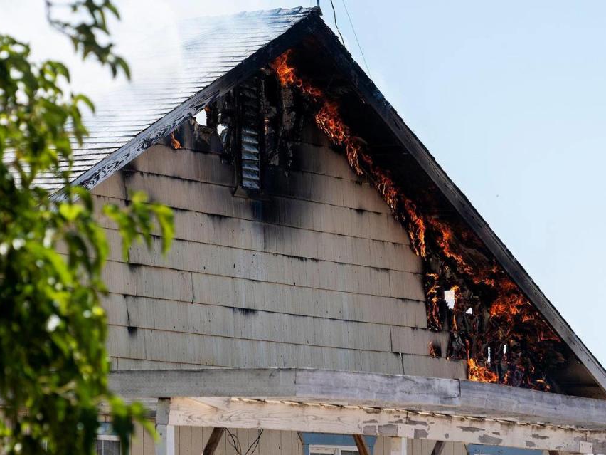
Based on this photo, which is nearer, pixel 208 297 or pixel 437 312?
pixel 208 297

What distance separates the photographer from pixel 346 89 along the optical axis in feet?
76.5

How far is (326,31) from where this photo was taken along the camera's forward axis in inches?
881

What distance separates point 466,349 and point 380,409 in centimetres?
686

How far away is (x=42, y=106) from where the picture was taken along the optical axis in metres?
7.54

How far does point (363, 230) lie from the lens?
24126mm

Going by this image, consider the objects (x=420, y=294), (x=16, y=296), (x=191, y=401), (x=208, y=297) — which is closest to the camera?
(x=16, y=296)

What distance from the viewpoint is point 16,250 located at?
7028mm

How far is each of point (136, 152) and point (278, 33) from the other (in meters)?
3.00

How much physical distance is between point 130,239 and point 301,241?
15.6m

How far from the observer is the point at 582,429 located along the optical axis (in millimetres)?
23233

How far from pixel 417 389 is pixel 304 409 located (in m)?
0.95

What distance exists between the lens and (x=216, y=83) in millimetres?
20473

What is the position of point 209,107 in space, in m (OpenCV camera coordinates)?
(-0.92, -1.17, 21.85)

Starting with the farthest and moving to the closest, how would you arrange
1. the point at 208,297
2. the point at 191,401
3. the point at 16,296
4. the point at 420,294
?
1. the point at 420,294
2. the point at 208,297
3. the point at 191,401
4. the point at 16,296

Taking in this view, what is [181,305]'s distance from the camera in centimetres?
2065

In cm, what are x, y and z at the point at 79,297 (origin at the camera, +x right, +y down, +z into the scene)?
(-69, 22, 687)

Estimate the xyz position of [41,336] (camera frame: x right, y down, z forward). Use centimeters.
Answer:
(-83, 34, 702)

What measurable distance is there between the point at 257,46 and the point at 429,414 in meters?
4.13

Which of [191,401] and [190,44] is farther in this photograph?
[190,44]

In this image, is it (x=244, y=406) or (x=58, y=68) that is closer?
(x=58, y=68)

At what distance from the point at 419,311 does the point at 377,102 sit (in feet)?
9.39

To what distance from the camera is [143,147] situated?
1929cm
